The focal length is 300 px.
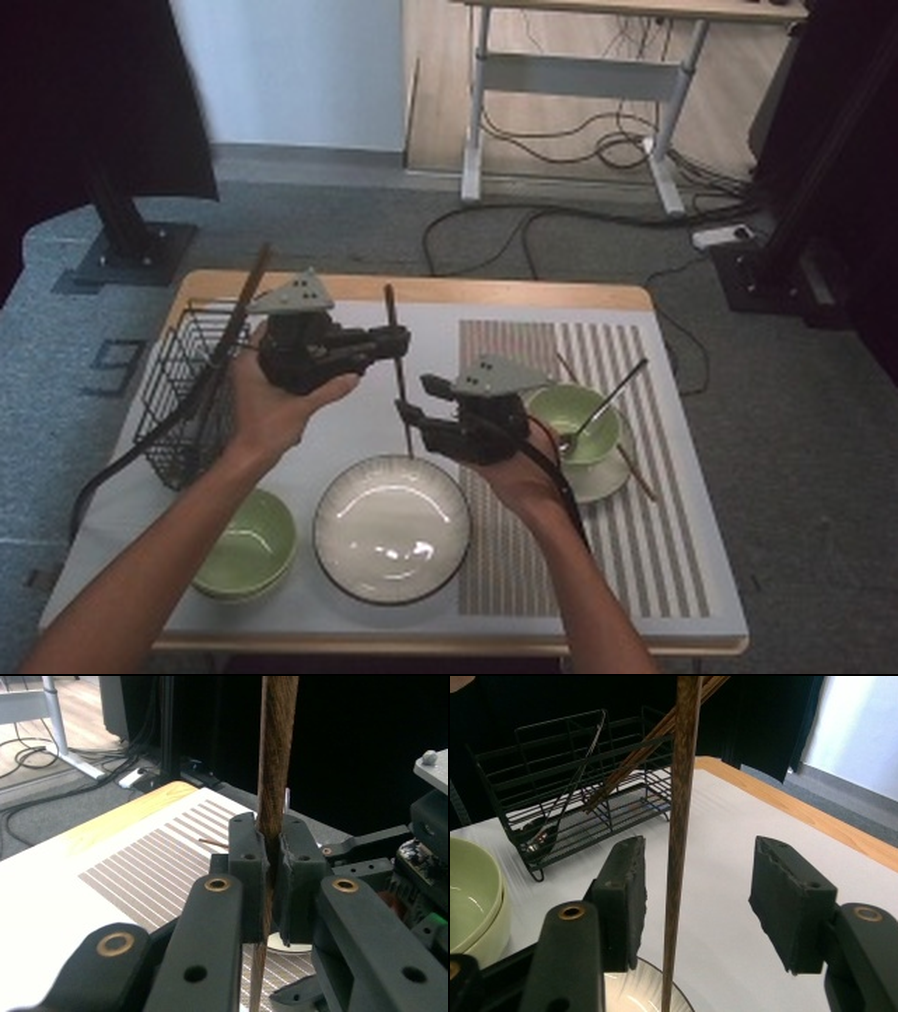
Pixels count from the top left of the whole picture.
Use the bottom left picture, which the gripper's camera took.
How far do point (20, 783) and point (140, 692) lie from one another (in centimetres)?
81.0

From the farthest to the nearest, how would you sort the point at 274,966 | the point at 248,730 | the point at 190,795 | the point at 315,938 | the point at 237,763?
the point at 237,763, the point at 248,730, the point at 190,795, the point at 274,966, the point at 315,938

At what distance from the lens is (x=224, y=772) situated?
5.546ft

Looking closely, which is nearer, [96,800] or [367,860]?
[367,860]

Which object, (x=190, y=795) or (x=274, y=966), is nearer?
(x=274, y=966)

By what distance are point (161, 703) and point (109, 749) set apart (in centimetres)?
79.3

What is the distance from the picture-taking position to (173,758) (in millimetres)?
1686

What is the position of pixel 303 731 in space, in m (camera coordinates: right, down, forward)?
(0.330, -0.469, 1.240)

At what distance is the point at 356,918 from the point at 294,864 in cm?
2.3

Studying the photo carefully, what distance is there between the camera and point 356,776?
1.18 metres

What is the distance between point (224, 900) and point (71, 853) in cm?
47.0

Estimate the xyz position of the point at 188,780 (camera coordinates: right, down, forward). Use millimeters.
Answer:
(-217, -394, 1898)

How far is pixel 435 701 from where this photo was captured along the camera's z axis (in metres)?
0.90

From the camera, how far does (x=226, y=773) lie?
1.69m

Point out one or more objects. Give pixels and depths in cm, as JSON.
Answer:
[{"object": "chopstick", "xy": [276, 761], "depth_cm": 8.3}]

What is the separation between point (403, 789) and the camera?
1096 millimetres

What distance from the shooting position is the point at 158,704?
1640 millimetres

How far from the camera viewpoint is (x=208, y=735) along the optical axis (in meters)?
1.63
